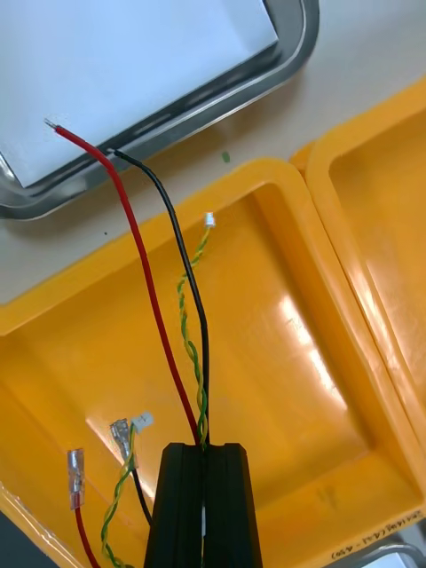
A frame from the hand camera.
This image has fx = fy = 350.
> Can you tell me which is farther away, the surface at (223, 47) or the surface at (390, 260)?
the surface at (390, 260)
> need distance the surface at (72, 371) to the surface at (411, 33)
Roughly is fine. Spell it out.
fifteen inches
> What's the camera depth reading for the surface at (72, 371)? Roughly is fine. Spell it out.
twelve inches
